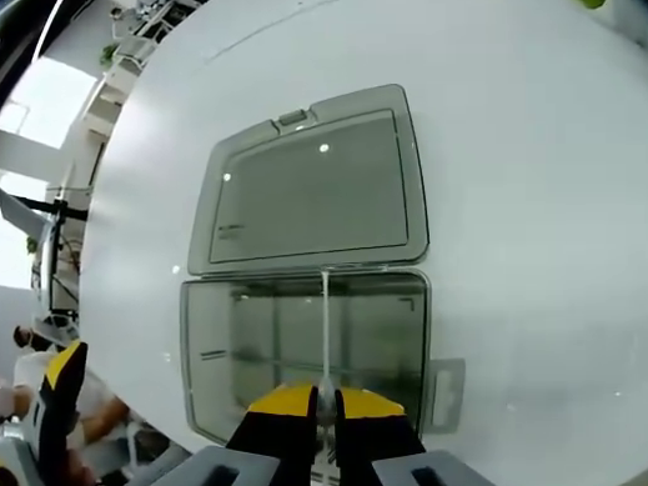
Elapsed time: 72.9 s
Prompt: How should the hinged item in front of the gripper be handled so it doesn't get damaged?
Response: Gently, without forcing the hinge

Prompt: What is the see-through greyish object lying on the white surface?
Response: It looks like a clear plastic container with its hinged lid open.

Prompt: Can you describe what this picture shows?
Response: A wide-angle view from a gripper with yellow-tipped fingers shows an open, see-through grey container on a white table, with people and equipment in the background at the left.

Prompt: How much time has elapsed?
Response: 72.9 s

Prompt: Order the spot at pixel x=373, y=406 and the spot at pixel x=490, y=119 by distance to the camera: which is closest? Return JSON.
Response: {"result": "spot at pixel x=373, y=406"}

